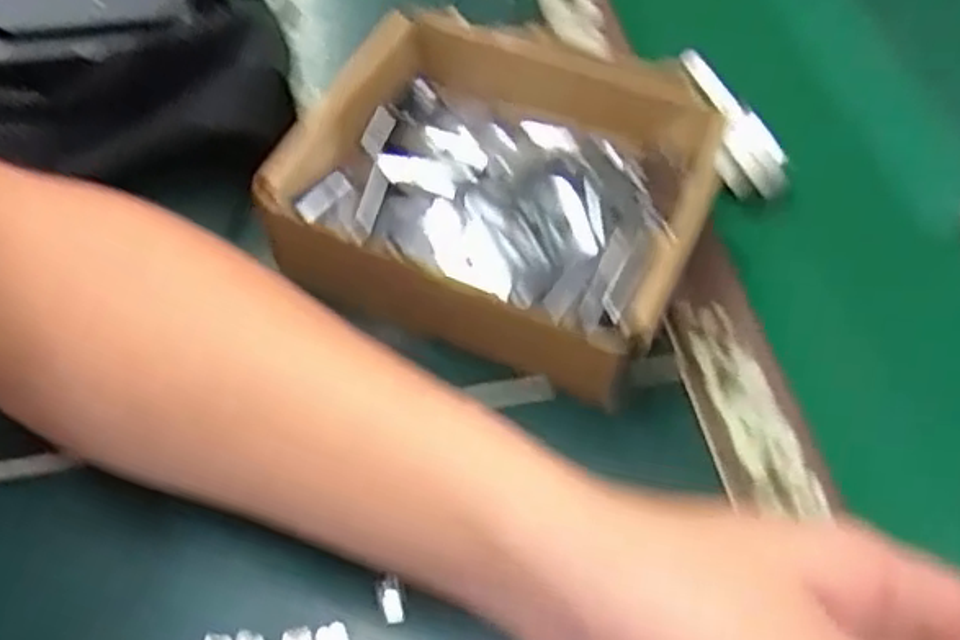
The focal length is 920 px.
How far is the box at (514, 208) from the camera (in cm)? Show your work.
Edge pixels: (298, 118), (688, 262)
Real size: about 18.8 cm
Size in the image = sqrt((688 - 298)^2 + (262 - 118)^2) = 416 px
Distance = focal length * real size / size in the image = 920 * 18.8 / 416 = 41.6 cm
